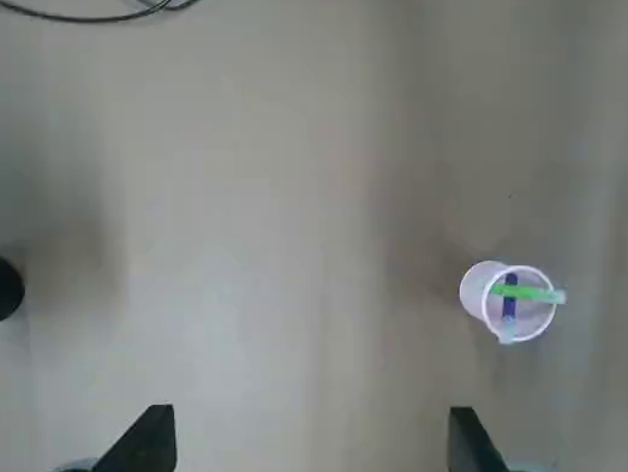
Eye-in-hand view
Question: Tell me the distance from the viewpoint to the purple pen near 508,310.
a. 21.9 centimeters b. 56.6 centimeters c. 35.2 centimeters d. 90.8 centimeters
Answer: b

Question: What's the camera's distance to point 405,341?
a. 107.9 centimeters b. 62.7 centimeters
Answer: b

Question: Estimate depth: point 341,0.
a. 14.3 centimeters b. 23.1 centimeters c. 60.6 centimeters d. 37.4 centimeters
Answer: c

Question: How far does point 246,437 lie from the point of view of this shot?
a. 135.2 centimeters b. 63.1 centimeters
Answer: b

Question: what is distance of point 299,426 to the camera
a. 63.1 centimeters b. 105.0 centimeters c. 174.8 centimeters
Answer: a

Question: how far away is point 75,461 from the camera in this shot
a. 137.0 centimeters b. 63.2 centimeters c. 297.4 centimeters d. 29.1 centimeters
Answer: b

